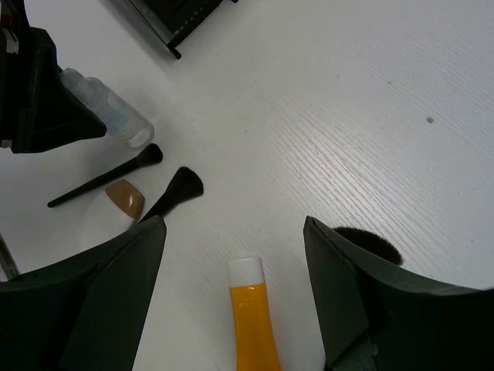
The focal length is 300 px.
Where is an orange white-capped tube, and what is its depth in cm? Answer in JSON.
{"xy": [256, 347], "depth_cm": 28.6}
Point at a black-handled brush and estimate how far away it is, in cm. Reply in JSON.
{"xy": [150, 156], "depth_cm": 36.2}
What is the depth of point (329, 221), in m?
0.302
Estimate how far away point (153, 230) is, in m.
0.132
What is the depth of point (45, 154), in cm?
41.9
